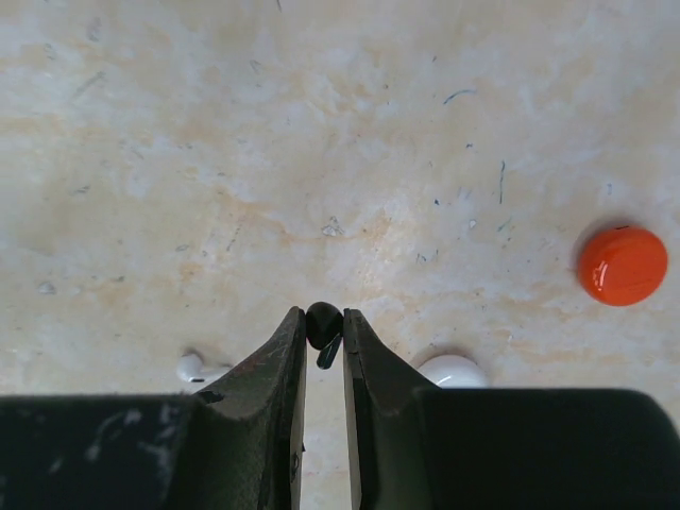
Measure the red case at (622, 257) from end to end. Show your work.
Physical size ≈ 4.8 cm
Opposite edges: (622, 226), (622, 306)
Size in the image = 306 - 226 = 80 px
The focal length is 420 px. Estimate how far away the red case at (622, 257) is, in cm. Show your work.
Depth = focal length × physical size / size in the image = 420 × 4.8 / 80 = 25.2 cm
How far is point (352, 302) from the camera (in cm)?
25.7
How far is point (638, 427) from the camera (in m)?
0.033
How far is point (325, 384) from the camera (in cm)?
27.5
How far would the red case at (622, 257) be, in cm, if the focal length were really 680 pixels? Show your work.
Depth = focal length × physical size / size in the image = 680 × 4.8 / 80 = 40.8 cm
